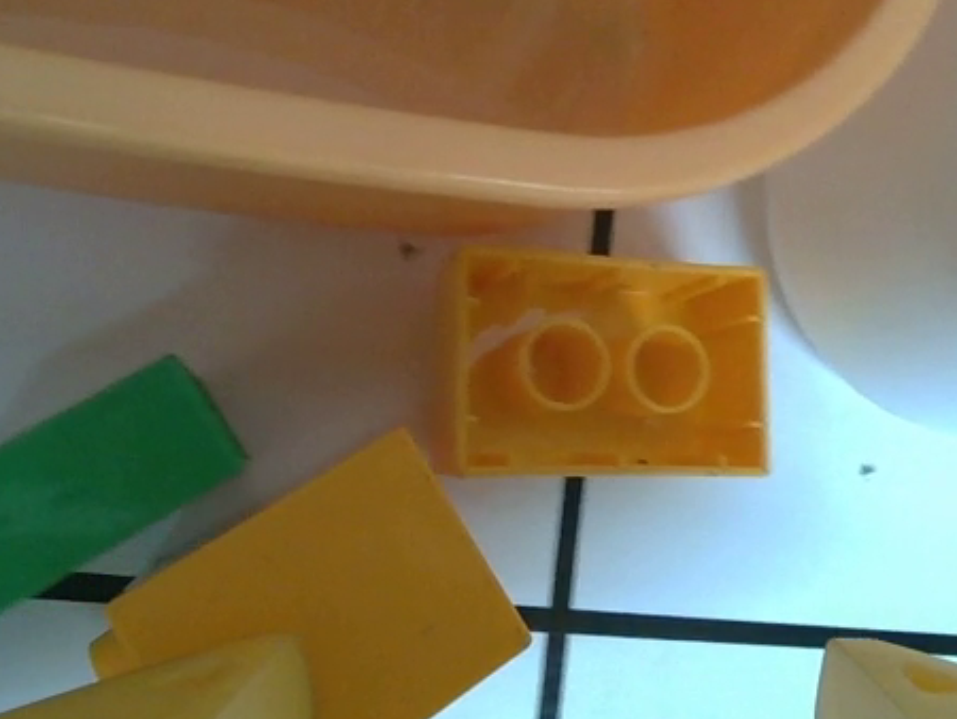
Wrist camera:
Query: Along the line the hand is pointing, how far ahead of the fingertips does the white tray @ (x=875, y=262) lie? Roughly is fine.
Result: roughly 2 in
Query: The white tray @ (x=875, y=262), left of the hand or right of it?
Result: right
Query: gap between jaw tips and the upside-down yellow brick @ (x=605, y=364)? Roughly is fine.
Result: roughly 2 in
